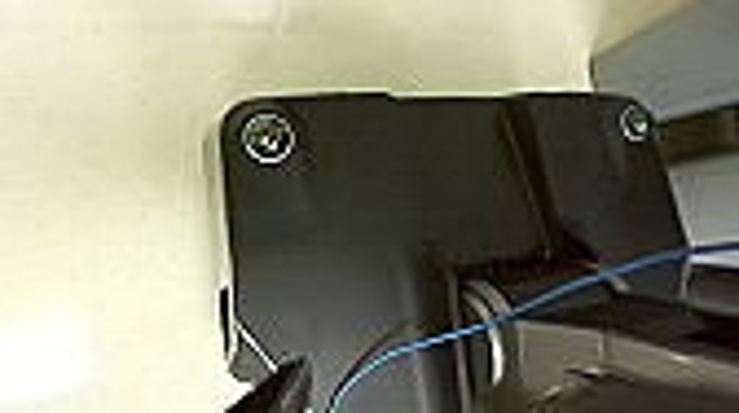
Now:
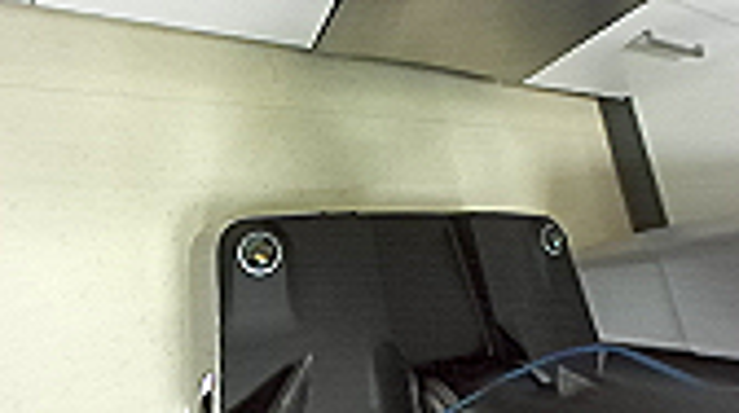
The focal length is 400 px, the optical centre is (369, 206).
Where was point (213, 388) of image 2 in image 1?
[227, 289]
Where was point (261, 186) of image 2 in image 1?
[283, 79]
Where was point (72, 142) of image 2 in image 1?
[72, 37]
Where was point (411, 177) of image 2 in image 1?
[457, 64]
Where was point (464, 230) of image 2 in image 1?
[519, 113]
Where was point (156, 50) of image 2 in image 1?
out of view
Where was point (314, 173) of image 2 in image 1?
[342, 62]
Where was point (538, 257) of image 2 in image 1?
[615, 143]
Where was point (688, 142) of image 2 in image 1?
out of view
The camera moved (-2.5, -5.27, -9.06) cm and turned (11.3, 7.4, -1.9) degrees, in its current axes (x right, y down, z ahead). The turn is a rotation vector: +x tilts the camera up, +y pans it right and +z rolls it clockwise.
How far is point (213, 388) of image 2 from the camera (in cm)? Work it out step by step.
In image 1: (227, 289)
Lens distortion: small
With the camera's turn undone = (227, 289) rotated by (-11.3, -7.4, 1.9) degrees = (149, 378)
Shift in x = 149 − 213 = -64 px
Pixels from centre = 149 − 369 = -220 px
Depth = (focal length × move right − pixels from centre × move ahead) / shift = (400 × (-2.5) − (-220) × (-9.06)) / (-64) = (-1000 − 1993.2) / (-64) = -2993.2 / (-64) = 46.8 cm
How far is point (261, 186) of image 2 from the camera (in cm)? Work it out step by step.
In image 1: (283, 79)
Lens distortion: small
With the camera's turn undone = (283, 79) rotated by (-11.3, -7.4, 1.9) degrees = (235, 155)
Shift in y = 155 − 186 = -31 px
Pixels from centre = 155 − 206 = -51 px
Depth = (focal length × move down − pixels from centre × move ahead) / shift = (400 × (-5.27) − (-51) × (-9.06)) / (-31) = (-2108 − 462.06) / (-31) = -2570.06 / (-31) = 82.9 cm
